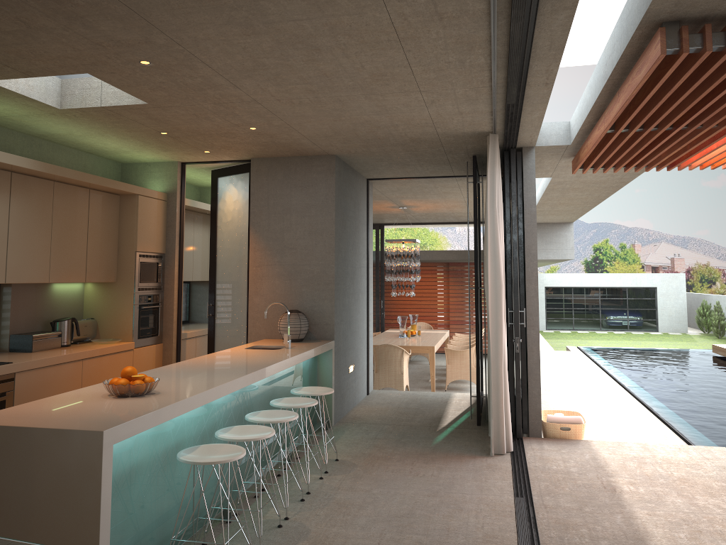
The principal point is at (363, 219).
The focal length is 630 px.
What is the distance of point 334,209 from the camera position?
22.8ft

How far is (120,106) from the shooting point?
5.02m

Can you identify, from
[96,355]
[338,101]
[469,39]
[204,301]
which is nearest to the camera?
[469,39]

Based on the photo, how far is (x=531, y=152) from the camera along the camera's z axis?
6.57 meters

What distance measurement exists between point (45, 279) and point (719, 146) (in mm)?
6210

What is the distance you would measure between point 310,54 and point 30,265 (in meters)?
3.40

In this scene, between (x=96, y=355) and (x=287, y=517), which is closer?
(x=287, y=517)

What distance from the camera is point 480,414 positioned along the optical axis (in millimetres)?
6719

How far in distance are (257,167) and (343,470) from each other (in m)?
3.51

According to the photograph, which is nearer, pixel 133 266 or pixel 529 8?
pixel 529 8

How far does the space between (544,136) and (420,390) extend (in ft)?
17.8

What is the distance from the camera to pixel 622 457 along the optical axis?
18.4ft

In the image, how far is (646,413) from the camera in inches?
347

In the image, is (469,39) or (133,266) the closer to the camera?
(469,39)

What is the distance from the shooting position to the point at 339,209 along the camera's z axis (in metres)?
7.17

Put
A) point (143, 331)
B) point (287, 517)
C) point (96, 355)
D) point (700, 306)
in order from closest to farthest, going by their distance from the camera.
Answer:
point (287, 517) → point (96, 355) → point (143, 331) → point (700, 306)

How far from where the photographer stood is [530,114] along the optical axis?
5282mm

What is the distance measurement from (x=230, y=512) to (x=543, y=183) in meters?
7.59

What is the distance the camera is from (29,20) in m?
3.34

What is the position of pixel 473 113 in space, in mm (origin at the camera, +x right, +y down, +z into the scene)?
(921, -891, 5236)

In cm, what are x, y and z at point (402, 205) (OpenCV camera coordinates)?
(75, -28, 1197)

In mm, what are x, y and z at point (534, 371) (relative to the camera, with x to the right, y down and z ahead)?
(1740, 1539, 6366)

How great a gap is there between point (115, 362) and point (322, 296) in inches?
87.4
